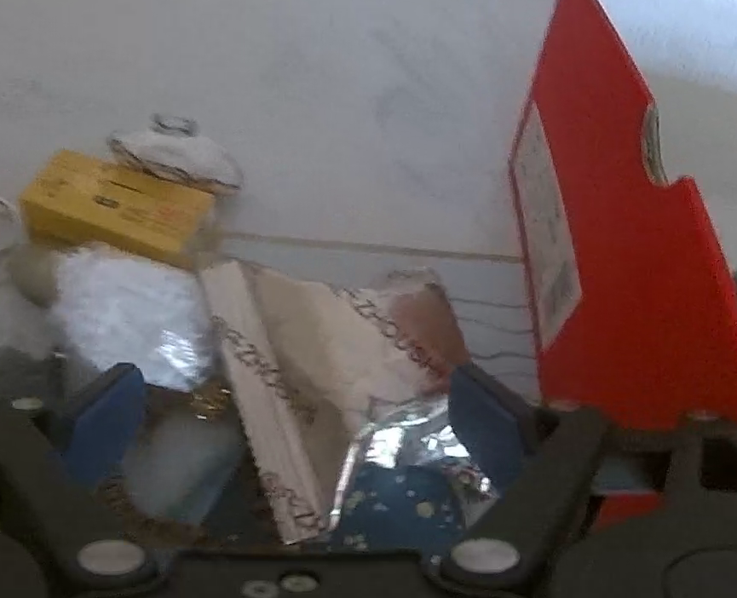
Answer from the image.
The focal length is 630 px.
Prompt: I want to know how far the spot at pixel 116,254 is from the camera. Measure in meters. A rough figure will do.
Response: 0.20 meters

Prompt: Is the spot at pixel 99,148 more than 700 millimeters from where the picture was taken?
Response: no

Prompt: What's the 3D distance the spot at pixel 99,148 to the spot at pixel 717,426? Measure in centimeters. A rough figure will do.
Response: 27 centimeters

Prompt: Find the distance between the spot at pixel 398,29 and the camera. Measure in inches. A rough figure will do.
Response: 14 inches

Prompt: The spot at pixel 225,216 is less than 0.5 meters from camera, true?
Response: yes

